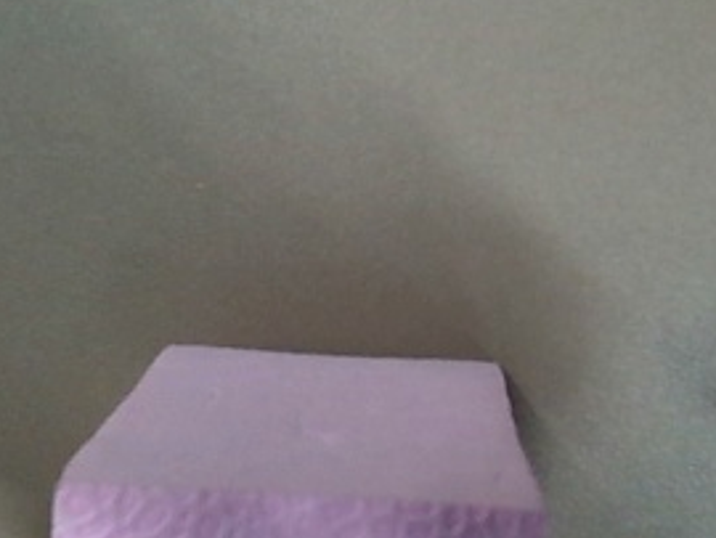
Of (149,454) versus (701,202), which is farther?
(701,202)

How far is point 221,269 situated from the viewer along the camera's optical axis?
0.184 meters

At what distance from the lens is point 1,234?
18.5 centimetres

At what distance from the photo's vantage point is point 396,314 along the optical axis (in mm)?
184

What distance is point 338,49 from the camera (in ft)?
0.577

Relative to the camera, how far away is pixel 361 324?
0.605ft

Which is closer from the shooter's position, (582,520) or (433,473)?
(433,473)

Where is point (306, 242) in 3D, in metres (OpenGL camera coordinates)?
(-0.009, 0.005, -0.182)

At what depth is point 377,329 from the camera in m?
0.184

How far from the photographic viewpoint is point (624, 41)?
173 mm

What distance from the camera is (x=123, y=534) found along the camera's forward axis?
12.1cm

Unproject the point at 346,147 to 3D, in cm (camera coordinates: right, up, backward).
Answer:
(-0.2, 2.1, -17.9)

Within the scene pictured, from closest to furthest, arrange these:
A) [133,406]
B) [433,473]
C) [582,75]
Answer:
[433,473] < [133,406] < [582,75]

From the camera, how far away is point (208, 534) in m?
0.121

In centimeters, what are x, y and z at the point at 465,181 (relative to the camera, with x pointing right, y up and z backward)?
(1.9, 1.5, -17.9)

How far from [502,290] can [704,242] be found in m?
0.037

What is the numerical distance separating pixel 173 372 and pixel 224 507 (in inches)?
2.04

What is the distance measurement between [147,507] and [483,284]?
0.081 metres

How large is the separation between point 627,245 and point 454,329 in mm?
34

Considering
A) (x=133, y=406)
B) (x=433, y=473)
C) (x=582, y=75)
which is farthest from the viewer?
(x=582, y=75)

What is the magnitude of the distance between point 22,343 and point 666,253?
4.57 inches

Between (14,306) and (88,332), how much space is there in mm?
14

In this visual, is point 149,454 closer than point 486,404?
Yes
